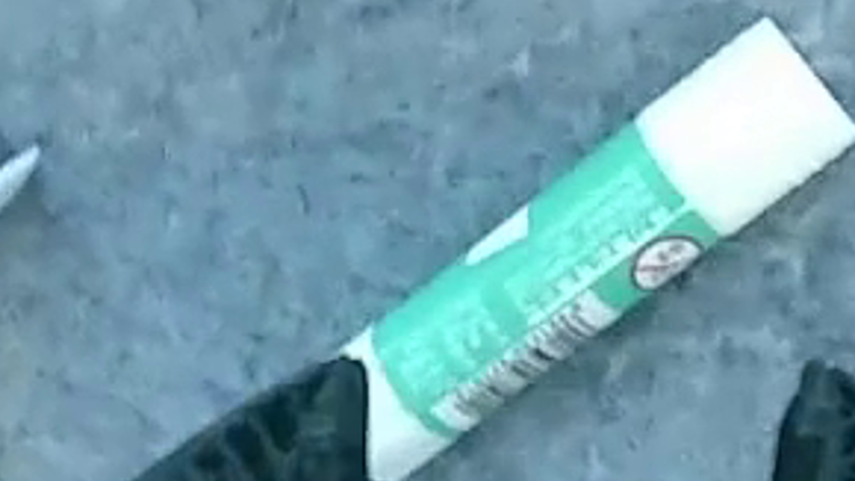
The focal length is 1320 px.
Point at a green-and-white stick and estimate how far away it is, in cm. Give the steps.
Location: (599, 261)
Endpoints: (533, 195), (624, 316)
Span in pixels = sqrt((624 - 533)**2 + (316 - 195)**2) = 151 px
Actual span ~ 2.0 cm
Depth = focal length * actual span / span in pixels = 1320 * 2.0 / 151 = 17.5 cm
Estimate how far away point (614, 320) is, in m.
0.187
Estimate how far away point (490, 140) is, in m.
0.200
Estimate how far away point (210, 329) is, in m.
0.215
